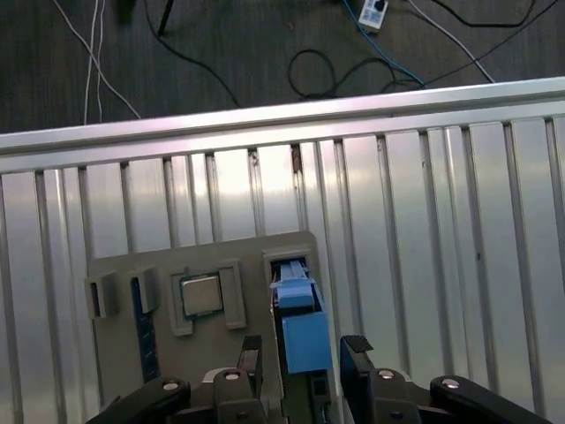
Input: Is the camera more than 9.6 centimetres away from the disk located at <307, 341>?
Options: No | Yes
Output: Yes
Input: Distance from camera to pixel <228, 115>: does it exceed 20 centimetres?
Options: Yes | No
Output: Yes
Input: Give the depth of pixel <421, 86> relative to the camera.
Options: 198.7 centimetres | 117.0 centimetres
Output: 117.0 centimetres
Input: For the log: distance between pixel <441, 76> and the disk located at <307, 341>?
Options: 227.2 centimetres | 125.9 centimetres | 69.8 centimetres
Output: 125.9 centimetres
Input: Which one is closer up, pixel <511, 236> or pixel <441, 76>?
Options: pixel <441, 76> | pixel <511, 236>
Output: pixel <511, 236>
